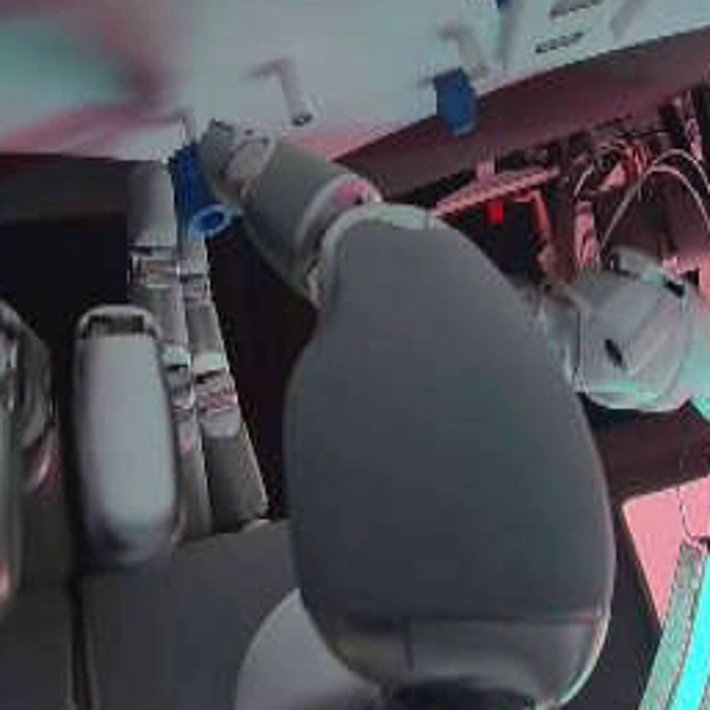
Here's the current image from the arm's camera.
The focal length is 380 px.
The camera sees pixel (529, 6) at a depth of 4.2 inches.
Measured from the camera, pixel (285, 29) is 3.7 inches away.
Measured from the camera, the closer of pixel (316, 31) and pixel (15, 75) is pixel (15, 75).
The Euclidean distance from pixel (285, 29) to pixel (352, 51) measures 1.4 inches.
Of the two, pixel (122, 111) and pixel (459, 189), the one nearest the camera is pixel (122, 111).
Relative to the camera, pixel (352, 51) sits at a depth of 4.8 inches.
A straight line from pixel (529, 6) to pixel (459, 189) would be 60.7 inches long.
